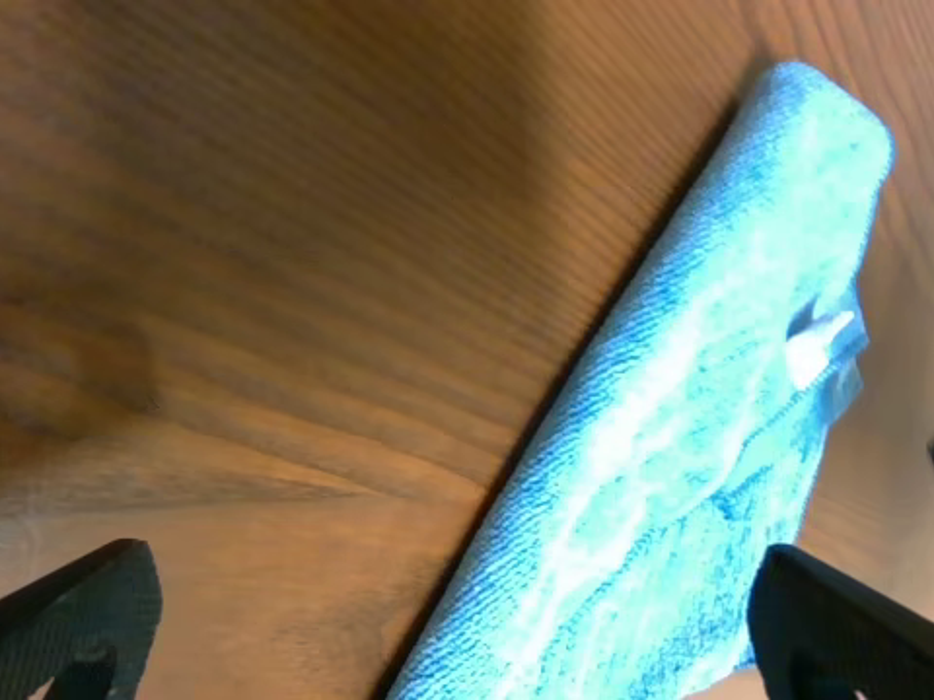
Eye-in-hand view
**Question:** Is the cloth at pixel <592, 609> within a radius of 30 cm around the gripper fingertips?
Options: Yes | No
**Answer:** Yes

